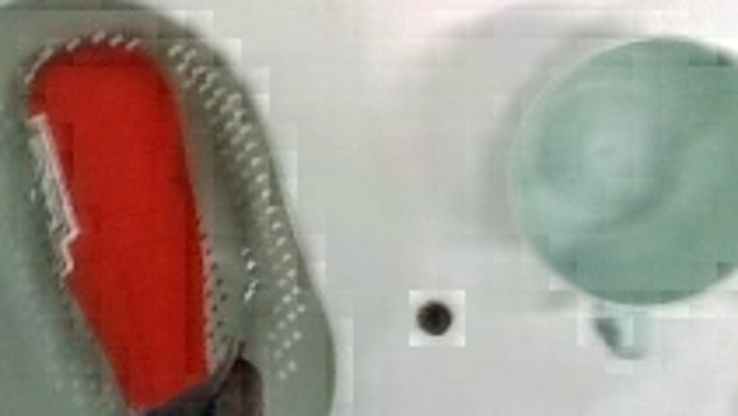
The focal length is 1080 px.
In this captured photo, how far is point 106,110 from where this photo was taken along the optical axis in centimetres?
49.5

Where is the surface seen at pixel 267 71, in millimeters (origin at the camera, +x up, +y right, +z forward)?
(67, -50, 526)

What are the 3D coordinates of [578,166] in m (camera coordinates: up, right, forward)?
(0.020, 0.102, 0.532)

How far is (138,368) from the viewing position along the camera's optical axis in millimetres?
496

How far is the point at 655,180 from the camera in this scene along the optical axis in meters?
0.531

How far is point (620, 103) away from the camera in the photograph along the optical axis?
53.2cm

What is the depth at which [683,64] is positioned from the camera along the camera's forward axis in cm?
52.9

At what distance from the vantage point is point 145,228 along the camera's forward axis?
0.495 metres

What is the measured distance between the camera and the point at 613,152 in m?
0.532

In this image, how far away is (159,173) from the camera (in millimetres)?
496

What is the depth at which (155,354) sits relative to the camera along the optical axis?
0.496 metres

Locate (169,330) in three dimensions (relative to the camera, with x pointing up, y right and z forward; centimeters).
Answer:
(-5.7, -9.2, 49.6)
